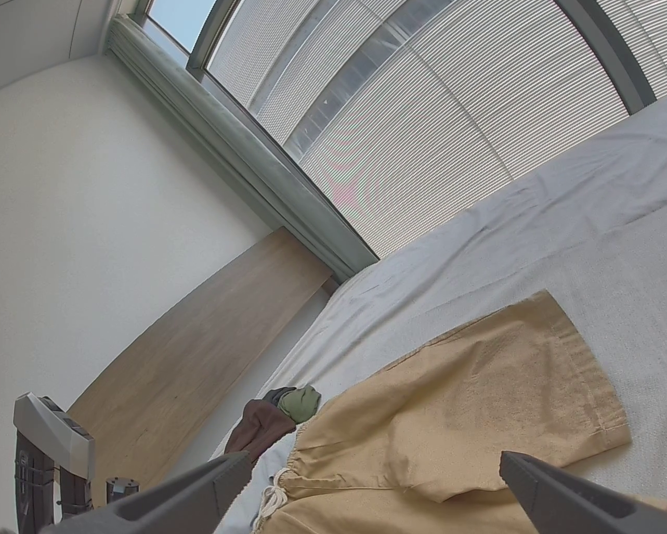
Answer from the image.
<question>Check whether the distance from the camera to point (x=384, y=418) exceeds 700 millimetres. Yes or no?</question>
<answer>No</answer>
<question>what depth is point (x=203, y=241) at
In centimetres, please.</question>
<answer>129.1</answer>
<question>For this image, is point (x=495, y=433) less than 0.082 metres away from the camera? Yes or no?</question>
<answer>No</answer>
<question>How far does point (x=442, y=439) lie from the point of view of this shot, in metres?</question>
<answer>0.224</answer>
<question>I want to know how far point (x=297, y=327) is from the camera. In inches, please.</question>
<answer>51.4</answer>
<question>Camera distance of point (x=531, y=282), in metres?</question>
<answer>0.329</answer>
